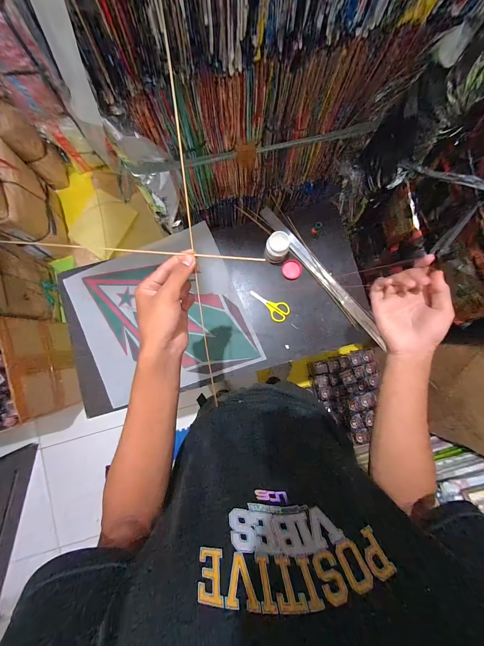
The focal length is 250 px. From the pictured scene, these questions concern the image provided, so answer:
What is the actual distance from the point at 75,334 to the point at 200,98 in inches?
23.87

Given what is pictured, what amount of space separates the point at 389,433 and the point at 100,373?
0.66 metres

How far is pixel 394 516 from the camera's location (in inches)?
11.73

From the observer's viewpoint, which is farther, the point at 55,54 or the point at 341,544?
the point at 55,54

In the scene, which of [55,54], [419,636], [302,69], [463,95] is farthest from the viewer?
[463,95]

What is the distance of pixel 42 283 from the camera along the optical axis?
1301 mm

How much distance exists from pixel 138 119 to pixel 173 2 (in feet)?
0.55

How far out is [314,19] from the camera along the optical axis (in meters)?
0.36

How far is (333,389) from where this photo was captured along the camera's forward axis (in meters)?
1.22

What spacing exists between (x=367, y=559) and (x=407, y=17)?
2.266 feet

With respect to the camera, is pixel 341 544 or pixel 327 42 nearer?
pixel 341 544

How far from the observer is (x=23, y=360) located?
1014mm

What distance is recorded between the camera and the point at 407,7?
368 mm

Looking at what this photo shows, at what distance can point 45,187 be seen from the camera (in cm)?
131.2

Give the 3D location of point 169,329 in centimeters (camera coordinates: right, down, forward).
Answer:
(-8.9, 0.7, 30.5)

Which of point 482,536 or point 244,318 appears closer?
point 482,536

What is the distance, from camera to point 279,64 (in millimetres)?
408

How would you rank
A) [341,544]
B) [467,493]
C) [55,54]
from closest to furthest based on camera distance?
[341,544], [55,54], [467,493]

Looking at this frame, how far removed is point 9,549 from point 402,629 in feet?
6.07

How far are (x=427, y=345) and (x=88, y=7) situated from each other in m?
0.60

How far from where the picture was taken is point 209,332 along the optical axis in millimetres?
662

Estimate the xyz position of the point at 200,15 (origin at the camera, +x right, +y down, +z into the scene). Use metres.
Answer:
(-0.054, -0.403, 0.325)

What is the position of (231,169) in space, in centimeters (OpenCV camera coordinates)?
(-2.7, -38.9, 63.2)
